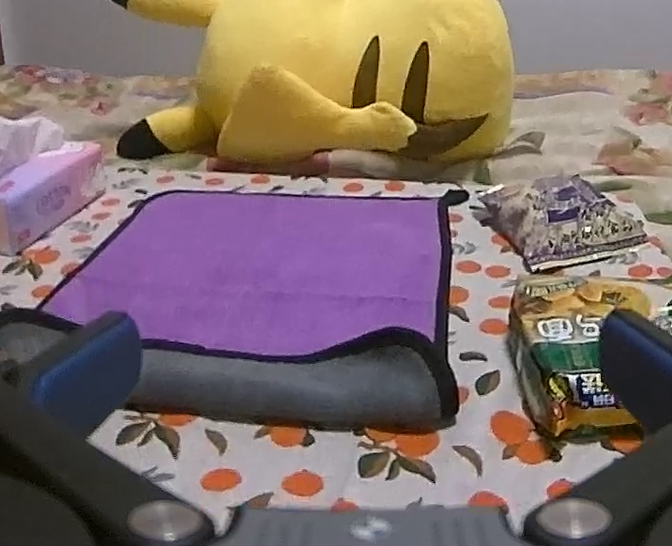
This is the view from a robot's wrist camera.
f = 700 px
### From this vantage point, how far off is the spot at pixel (244,469)?
A. 0.202 m
B. 0.352 m
B

### Which has the lower depth value, the spot at pixel (47,82) or the spot at pixel (240,331)?
A. the spot at pixel (240,331)
B. the spot at pixel (47,82)
A

### Tell me if the spot at pixel (410,251) is beyond 1.1 m from the camera.
A. No
B. Yes
A

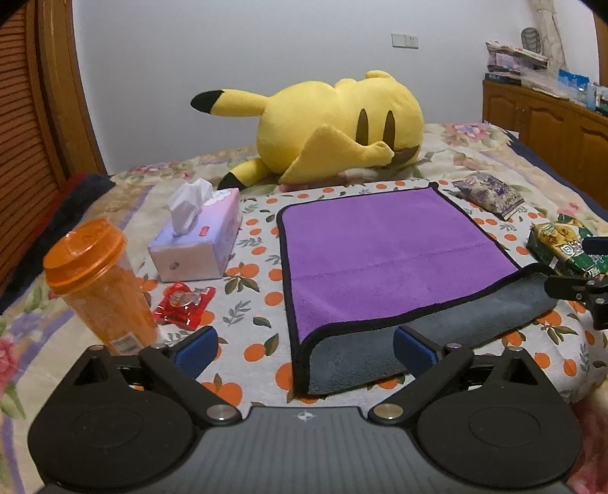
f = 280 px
### From this vantage point, how far off is the spot at pixel (401,424)?
A. 0.056 m
B. 0.030 m
A

### Which has the lower depth value, the spot at pixel (82,344) or the spot at pixel (425,368)?
A. the spot at pixel (82,344)
B. the spot at pixel (425,368)
B

### Tell me if the spot at pixel (455,420) is beyond 0.025 m from the camera.
A. No
B. Yes
B

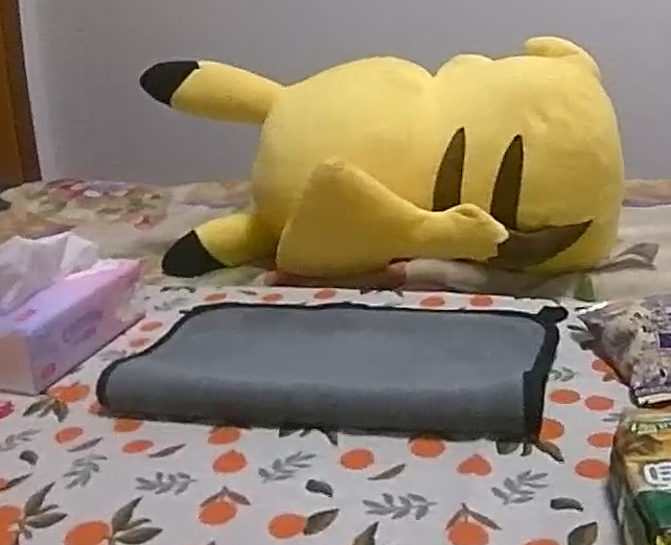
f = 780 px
### From this vantage point, how far off is the spot at pixel (531,202)?
A. 0.709 m
B. 1.253 m
C. 0.227 m
D. 0.401 m
A

### Which has the lower depth value, the spot at pixel (51,118) or the spot at pixel (117,481)?
A. the spot at pixel (51,118)
B. the spot at pixel (117,481)
B

### Tell me if the spot at pixel (241,160) is beyond 4 m from the camera.
A. Yes
B. No
B

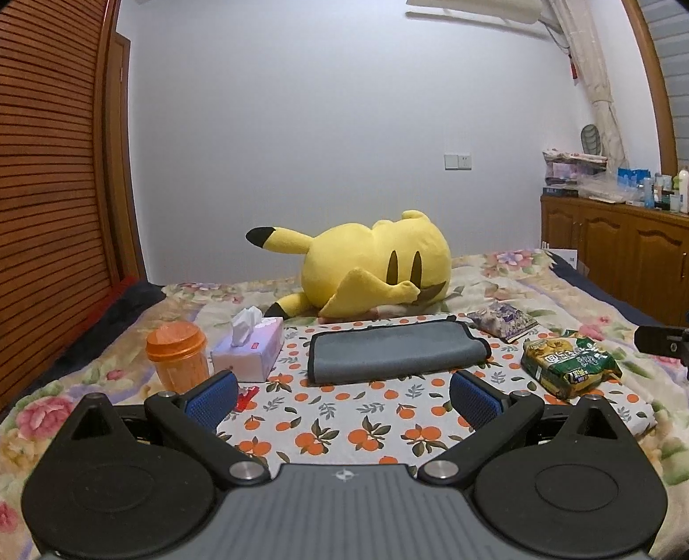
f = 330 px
### From this vantage point, how far off is the spot at pixel (290,145)?
A. 4.990 m
B. 1.706 m
C. 2.917 m
B

### Which has the lower depth value, the spot at pixel (446,411) or the spot at pixel (315,184)?
A. the spot at pixel (315,184)
B. the spot at pixel (446,411)
B

### Tell me if the spot at pixel (264,80) is beyond 4 m from the camera.
A. Yes
B. No
B

